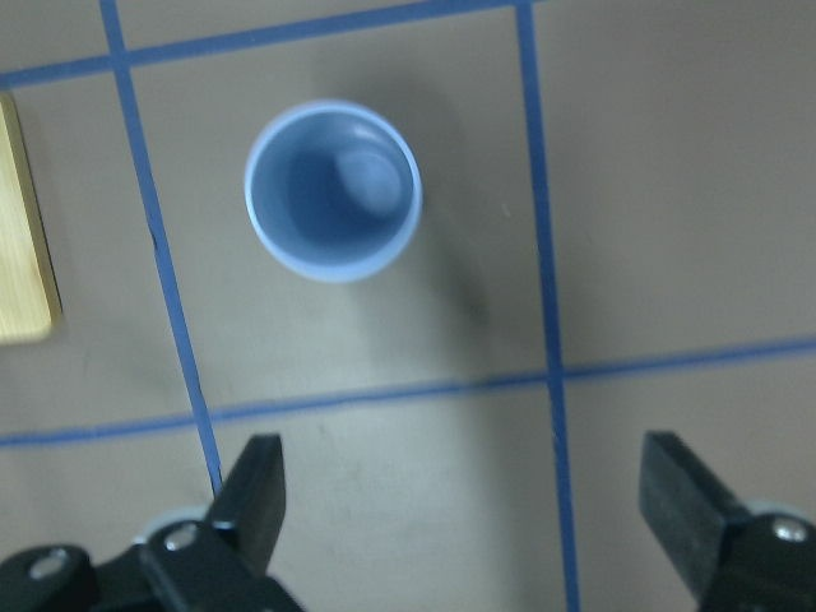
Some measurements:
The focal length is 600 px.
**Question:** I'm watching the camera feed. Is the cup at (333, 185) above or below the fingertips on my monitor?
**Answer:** In the camera image, the cup at (333, 185) is above the fingertips.

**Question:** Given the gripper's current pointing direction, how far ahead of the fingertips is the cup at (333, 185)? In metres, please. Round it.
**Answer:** 0.22 metres ahead.

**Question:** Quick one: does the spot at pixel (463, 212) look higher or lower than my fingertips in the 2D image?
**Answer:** The spot at pixel (463, 212) is higher in the 2D image.

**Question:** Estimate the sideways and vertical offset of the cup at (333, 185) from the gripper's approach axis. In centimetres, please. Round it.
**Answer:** Move the gripper 7 centimetres to the left and 7 centimetres up.

